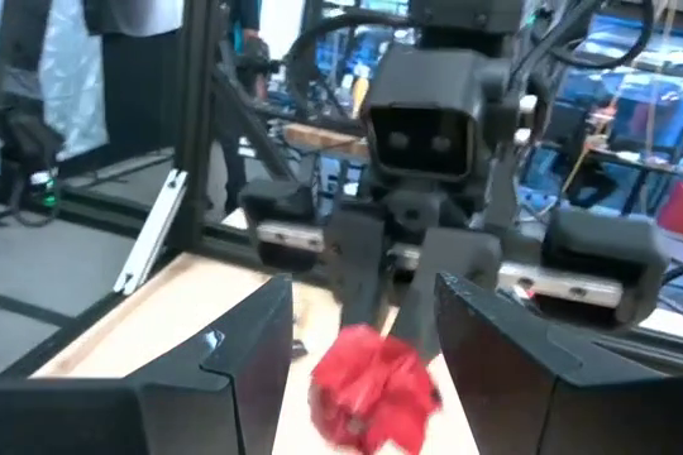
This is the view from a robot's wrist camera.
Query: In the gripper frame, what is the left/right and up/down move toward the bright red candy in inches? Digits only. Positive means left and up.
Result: [-0.1, -1.5]
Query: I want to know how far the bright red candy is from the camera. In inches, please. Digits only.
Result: 4.7
